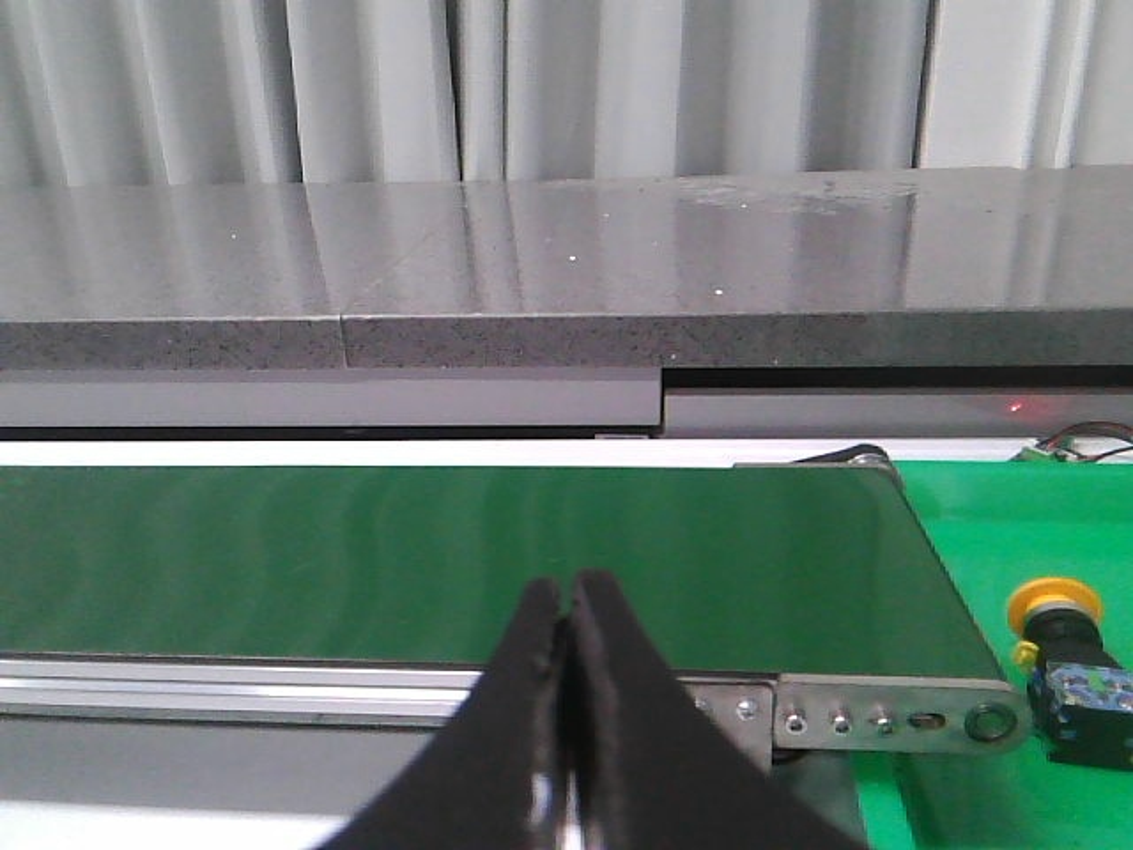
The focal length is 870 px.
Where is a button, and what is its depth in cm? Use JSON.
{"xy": [1068, 659], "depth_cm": 35.0}
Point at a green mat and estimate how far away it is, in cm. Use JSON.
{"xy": [1047, 516], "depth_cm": 49.3}
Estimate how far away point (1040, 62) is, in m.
1.048
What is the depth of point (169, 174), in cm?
120.5
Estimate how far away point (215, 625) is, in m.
0.328
